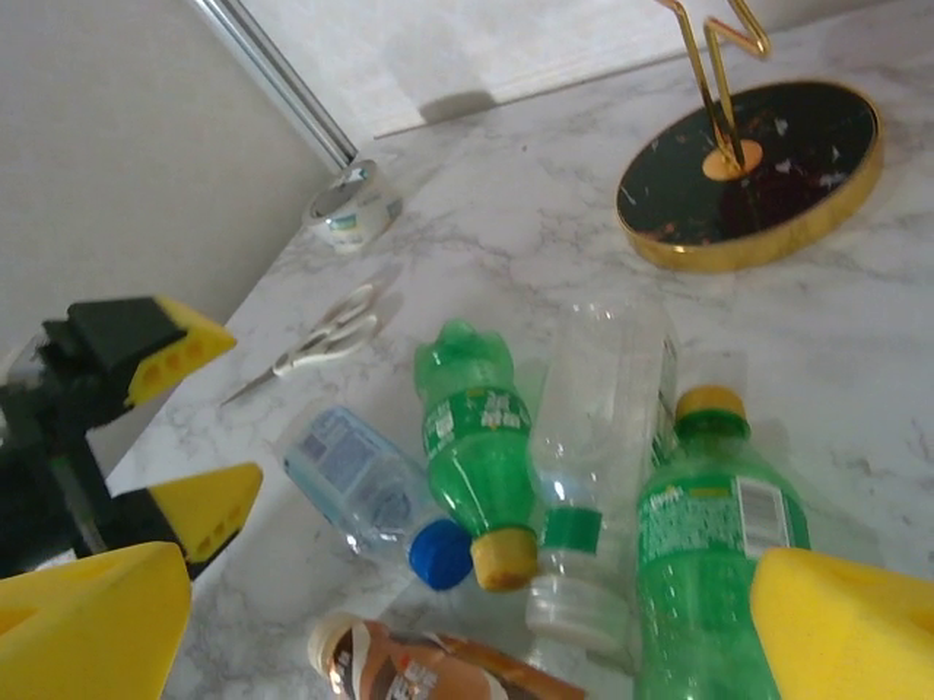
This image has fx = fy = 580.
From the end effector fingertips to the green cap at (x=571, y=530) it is 16 cm.
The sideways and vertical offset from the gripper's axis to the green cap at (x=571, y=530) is 4 cm right and 9 cm down.
